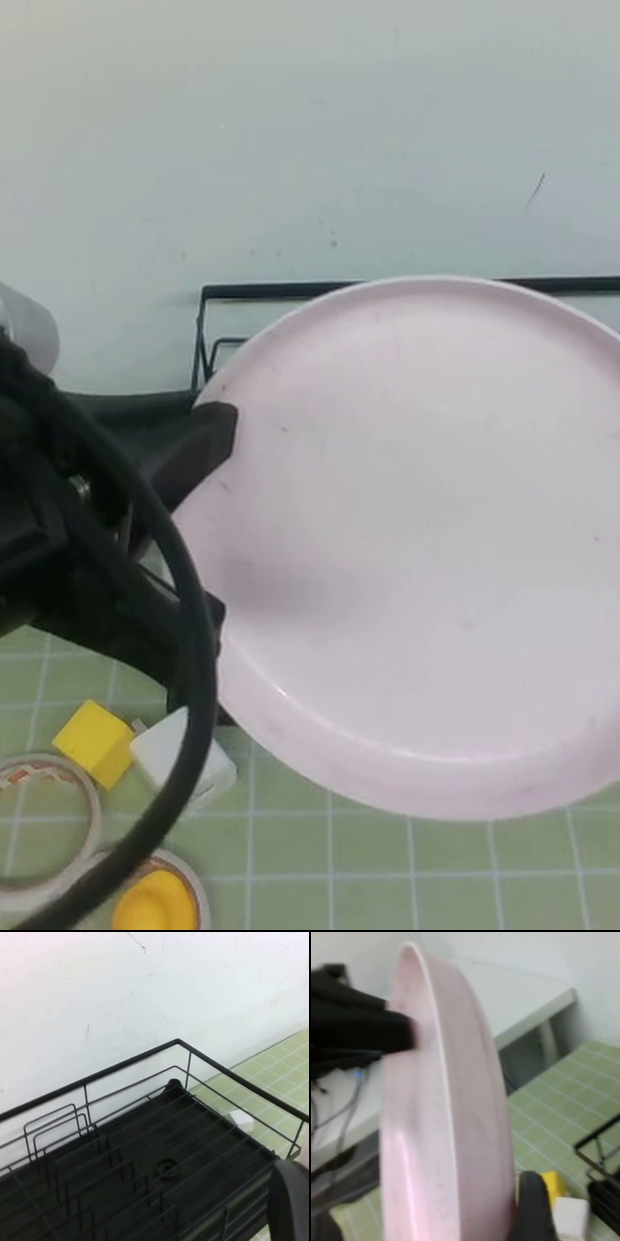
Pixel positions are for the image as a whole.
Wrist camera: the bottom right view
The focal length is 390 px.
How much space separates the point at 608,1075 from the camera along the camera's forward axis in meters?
0.713

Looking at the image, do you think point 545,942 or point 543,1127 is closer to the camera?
point 543,1127

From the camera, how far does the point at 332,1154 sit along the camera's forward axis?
0.727 m

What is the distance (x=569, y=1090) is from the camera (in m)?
0.725

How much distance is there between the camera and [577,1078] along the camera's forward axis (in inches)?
29.17

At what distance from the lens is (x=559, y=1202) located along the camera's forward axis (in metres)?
0.526

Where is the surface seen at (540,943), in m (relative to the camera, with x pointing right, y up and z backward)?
(0.166, 0.319, -0.880)

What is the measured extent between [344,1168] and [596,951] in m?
0.623

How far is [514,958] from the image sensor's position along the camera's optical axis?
102.2 cm

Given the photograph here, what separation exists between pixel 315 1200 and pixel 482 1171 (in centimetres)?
71.5

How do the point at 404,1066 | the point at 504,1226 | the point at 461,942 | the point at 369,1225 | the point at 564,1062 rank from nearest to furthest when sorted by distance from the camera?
1. the point at 504,1226
2. the point at 404,1066
3. the point at 369,1225
4. the point at 564,1062
5. the point at 461,942

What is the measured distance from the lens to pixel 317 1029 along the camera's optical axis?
215mm

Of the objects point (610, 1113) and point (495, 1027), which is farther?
point (495, 1027)

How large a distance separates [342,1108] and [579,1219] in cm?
50.9

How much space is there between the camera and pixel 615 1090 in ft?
2.227

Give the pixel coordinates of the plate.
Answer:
[441, 1125]

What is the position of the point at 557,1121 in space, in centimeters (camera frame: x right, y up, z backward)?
(16.0, -6.1, -67.8)

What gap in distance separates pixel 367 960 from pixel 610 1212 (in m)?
1.118
